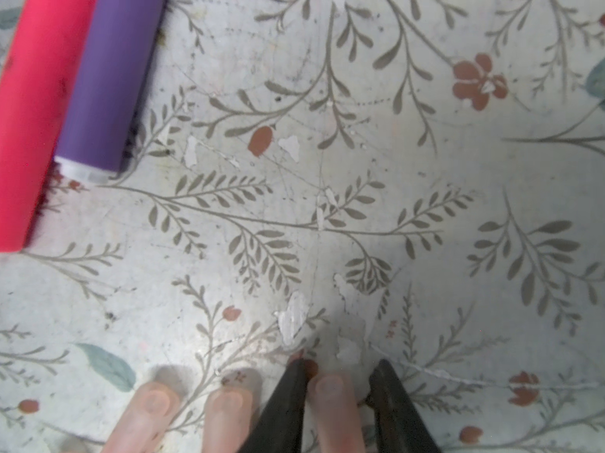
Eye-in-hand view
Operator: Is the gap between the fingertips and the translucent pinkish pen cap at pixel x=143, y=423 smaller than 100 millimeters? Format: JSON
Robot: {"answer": true}
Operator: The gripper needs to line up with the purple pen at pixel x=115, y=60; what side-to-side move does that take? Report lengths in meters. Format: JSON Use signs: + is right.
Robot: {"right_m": -0.071}
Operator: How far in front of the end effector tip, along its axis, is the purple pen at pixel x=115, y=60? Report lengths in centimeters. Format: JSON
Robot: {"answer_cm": 3.6}
